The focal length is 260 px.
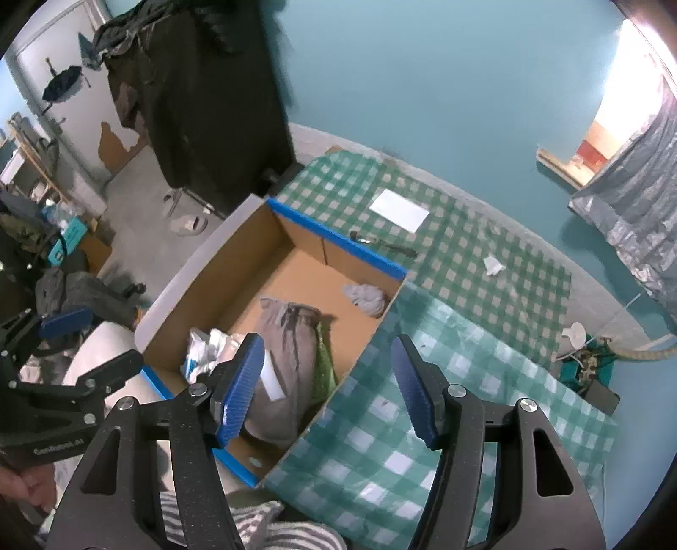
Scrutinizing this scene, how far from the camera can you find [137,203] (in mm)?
1604

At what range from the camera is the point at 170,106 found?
599 millimetres

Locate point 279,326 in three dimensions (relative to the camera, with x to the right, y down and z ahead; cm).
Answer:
(-5.9, 6.6, 31.8)

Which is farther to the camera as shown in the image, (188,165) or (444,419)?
(188,165)

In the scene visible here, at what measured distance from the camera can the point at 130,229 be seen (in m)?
1.487

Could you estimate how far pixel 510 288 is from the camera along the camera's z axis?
2.364 ft

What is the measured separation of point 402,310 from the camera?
387 millimetres

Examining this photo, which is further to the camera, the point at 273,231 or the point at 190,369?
the point at 273,231

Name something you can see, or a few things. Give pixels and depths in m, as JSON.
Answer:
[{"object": "white paper", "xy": [397, 209], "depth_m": 0.888}, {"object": "small crumpled scrap", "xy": [493, 265], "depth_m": 0.748}]

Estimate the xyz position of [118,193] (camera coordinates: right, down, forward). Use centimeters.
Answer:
(-190.3, -73.3, 172.2)

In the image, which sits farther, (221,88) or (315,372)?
(221,88)

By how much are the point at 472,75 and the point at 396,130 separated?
375mm

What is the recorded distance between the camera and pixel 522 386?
1.015 ft

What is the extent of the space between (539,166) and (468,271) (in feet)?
1.384

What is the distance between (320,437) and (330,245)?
27.3 centimetres

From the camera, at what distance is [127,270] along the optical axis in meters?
1.336

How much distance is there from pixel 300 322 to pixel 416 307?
0.591ft

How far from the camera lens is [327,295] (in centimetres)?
40.8
